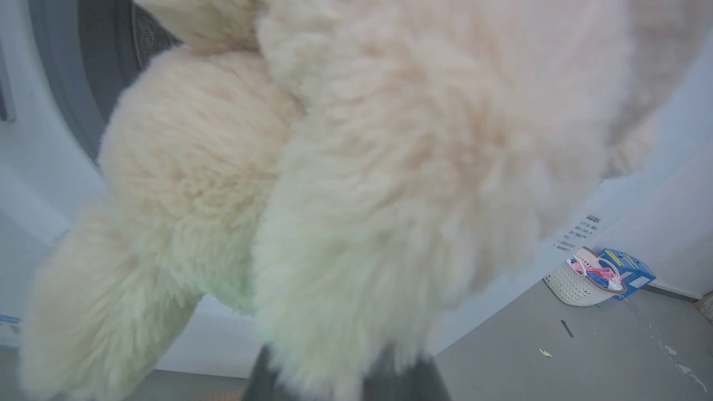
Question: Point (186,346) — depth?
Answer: I'd say 35.6 cm.

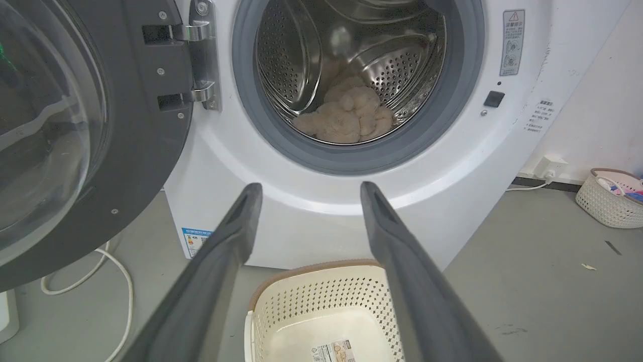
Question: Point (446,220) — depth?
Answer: I'd say 46.8 cm.

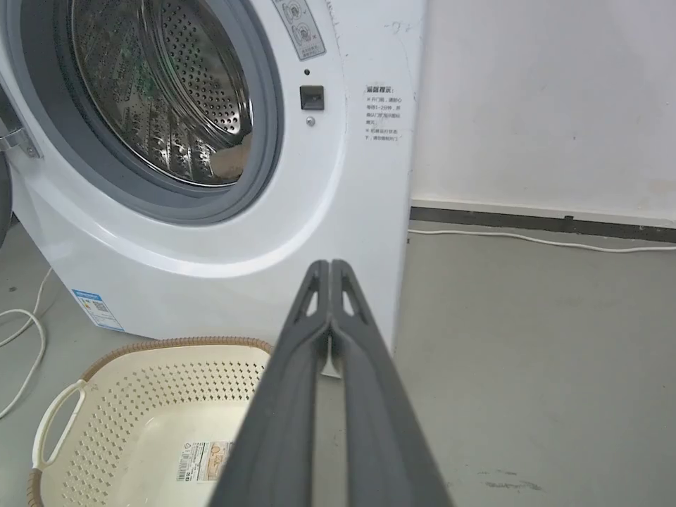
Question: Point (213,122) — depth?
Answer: I'd say 70.6 cm.

